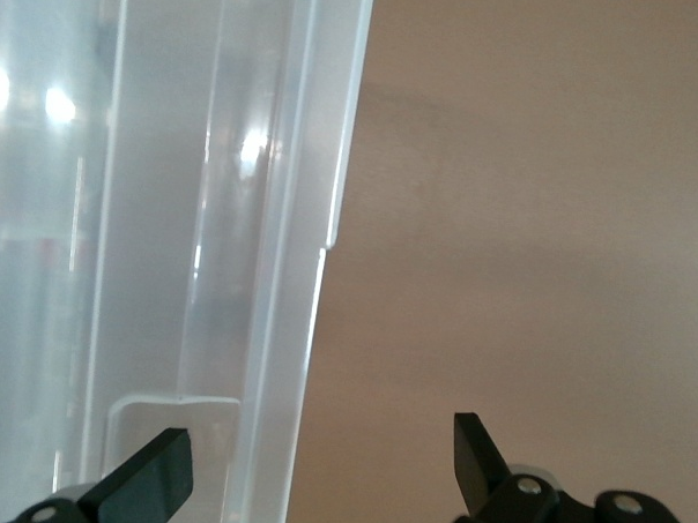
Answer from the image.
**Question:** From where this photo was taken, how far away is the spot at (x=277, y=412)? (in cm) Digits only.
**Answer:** 22.0

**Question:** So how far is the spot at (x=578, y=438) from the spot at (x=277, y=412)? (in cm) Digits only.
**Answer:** 30.1

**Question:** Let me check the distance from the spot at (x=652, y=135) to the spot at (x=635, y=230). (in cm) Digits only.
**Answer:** 7.6

